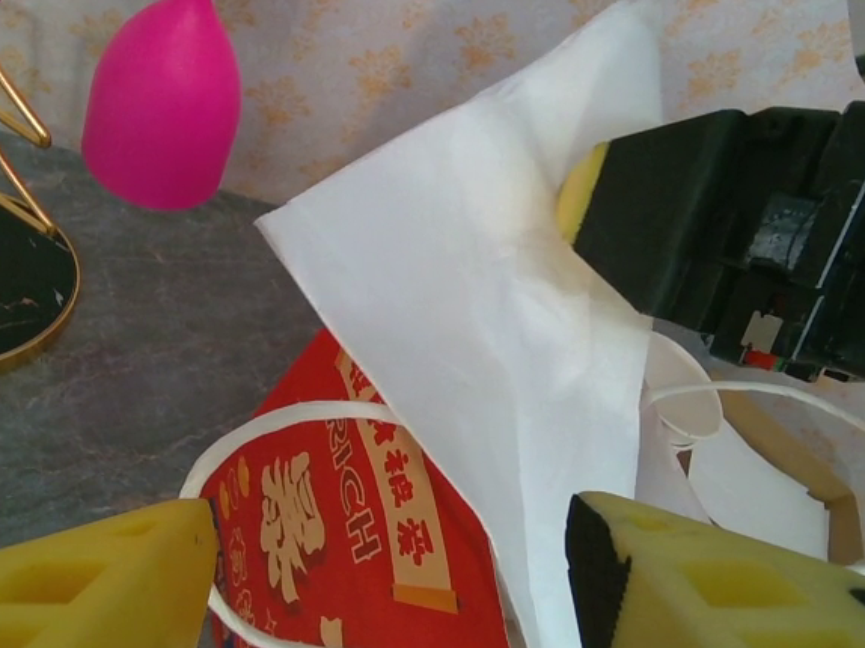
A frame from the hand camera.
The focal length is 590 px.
The forward offset of the white napkin at pixel <428, 255> from the gripper's fingertips along the tool axis is 104 mm.
In the gripper's frame, the white napkin at pixel <428, 255> sits relative to its pointing line, up or down, at 6 mm up.
In the photo, the white napkin at pixel <428, 255> is found to the right of the gripper.
